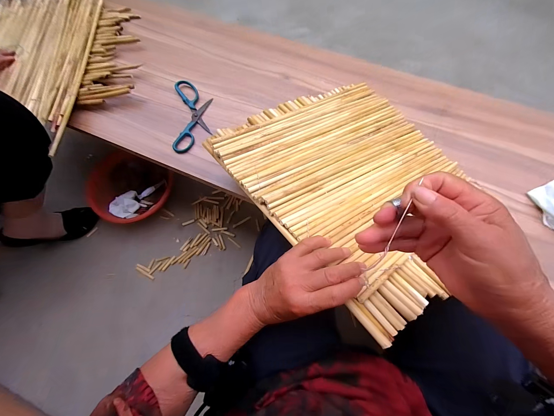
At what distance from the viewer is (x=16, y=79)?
1.874 feet

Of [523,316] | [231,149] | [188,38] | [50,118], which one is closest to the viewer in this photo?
[523,316]

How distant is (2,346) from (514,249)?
111.8 centimetres

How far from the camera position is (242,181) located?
1.191 ft

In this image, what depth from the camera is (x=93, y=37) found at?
63.4 cm

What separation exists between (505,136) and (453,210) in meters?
0.58

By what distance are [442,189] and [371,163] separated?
27.3 centimetres

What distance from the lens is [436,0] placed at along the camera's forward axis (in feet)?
3.64

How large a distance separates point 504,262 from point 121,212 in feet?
2.86

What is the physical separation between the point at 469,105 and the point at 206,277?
0.85 metres

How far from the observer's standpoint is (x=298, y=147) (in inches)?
17.28

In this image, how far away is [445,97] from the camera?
1.915 ft

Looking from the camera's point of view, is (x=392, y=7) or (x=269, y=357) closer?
(x=269, y=357)

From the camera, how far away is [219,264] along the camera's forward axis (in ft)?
2.45

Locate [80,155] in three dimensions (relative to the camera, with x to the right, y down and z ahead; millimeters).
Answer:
(-688, -184, 823)

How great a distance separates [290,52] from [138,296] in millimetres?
845

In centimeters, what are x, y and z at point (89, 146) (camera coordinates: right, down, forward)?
(-67.0, -22.1, 84.1)

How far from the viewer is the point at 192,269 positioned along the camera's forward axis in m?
0.74

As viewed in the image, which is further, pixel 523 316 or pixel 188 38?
pixel 188 38

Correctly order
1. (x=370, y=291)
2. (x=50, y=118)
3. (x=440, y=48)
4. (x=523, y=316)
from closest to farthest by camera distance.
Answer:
(x=523, y=316) → (x=370, y=291) → (x=50, y=118) → (x=440, y=48)

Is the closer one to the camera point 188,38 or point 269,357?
point 269,357

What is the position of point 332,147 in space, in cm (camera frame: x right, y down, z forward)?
(10.7, -11.7, 45.2)

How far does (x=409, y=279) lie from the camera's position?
306 millimetres
